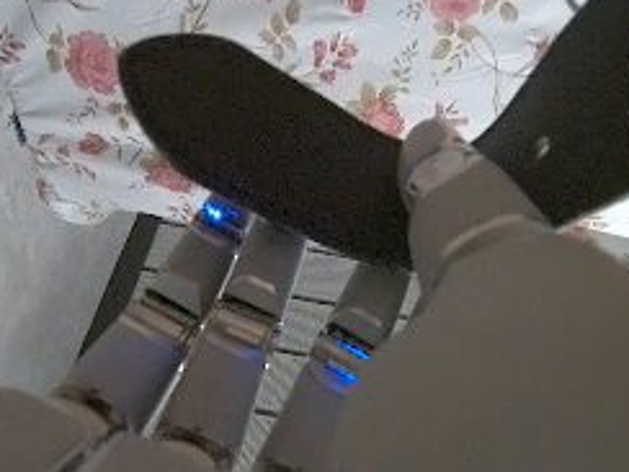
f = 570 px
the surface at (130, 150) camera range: 89.5 centimetres
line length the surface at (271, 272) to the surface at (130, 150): 81.0 centimetres
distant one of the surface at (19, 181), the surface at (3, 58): the surface at (19, 181)
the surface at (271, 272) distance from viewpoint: 14.0 centimetres
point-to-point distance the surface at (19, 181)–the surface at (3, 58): 38.8 centimetres
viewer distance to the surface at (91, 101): 85.4 centimetres
